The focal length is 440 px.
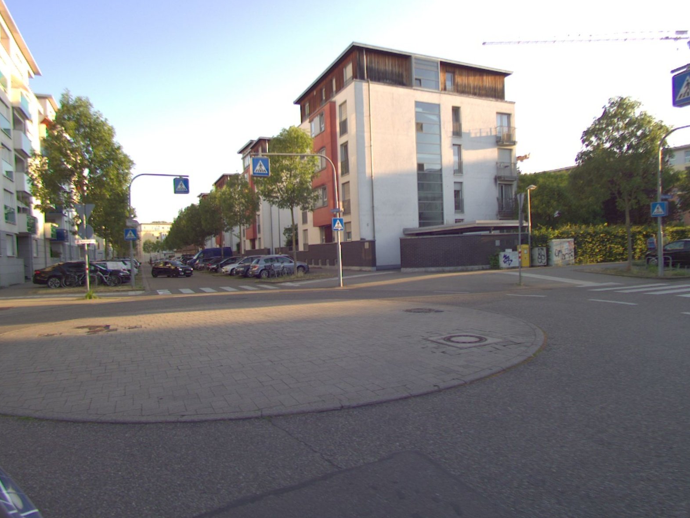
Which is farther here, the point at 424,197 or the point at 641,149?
the point at 424,197

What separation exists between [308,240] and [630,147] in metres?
25.1

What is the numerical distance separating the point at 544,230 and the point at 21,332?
30.9 meters

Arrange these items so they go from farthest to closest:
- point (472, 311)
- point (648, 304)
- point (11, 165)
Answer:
point (11, 165) → point (648, 304) → point (472, 311)

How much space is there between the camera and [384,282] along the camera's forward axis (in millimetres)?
21295

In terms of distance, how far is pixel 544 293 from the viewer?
15.0 metres

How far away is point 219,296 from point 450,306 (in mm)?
9699

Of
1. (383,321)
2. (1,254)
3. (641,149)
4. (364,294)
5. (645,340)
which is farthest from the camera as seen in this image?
(1,254)

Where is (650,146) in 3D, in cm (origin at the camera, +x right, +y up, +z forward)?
(1323, 473, 1906)

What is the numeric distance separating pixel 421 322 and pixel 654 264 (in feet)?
60.6

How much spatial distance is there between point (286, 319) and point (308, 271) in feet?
69.0

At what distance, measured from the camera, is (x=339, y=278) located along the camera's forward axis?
2500cm

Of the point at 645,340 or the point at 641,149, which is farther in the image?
the point at 641,149

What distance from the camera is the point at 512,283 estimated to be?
60.1 ft

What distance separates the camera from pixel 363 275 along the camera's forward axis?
25.5 metres

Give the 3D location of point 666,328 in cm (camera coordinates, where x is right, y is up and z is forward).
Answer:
(559, -117, 767)

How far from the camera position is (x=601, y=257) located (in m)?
26.9

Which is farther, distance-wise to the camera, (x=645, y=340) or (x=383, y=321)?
(x=383, y=321)

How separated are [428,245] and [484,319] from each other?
618 inches

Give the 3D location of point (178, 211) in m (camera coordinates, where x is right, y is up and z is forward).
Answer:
(-26.83, 7.46, 70.61)

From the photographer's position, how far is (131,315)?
38.2 feet

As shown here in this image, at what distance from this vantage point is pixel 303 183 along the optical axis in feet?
79.5

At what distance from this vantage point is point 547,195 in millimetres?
30870
